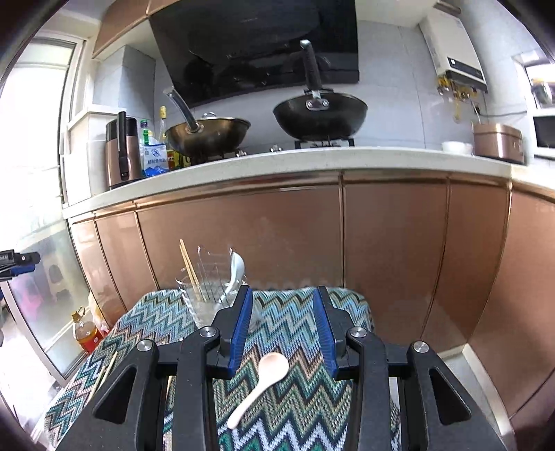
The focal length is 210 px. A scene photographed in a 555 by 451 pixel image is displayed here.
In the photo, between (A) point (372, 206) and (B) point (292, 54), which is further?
(B) point (292, 54)

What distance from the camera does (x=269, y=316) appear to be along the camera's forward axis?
448mm

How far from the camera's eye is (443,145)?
2.595ft

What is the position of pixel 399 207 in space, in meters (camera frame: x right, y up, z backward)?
(0.278, 0.068, -0.453)

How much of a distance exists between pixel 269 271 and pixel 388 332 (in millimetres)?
435

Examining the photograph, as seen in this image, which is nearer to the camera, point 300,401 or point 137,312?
point 300,401

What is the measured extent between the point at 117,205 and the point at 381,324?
0.915 metres

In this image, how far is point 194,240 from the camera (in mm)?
537

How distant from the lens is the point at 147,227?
543 millimetres

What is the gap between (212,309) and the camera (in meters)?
0.377

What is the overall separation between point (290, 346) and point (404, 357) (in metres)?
0.335

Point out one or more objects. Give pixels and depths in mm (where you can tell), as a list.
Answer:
- pale wooden spoon (262,385): 277 mm
- clear glass measuring jug (208,295)
- white ceramic spoon (236,271): 368 mm

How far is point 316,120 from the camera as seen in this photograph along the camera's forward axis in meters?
0.567

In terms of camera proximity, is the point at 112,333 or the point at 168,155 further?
the point at 168,155

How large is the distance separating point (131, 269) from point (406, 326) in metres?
0.948

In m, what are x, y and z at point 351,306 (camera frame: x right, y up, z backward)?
(0.148, -0.152, -0.429)

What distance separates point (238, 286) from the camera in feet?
1.240

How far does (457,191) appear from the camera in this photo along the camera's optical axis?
0.416 metres
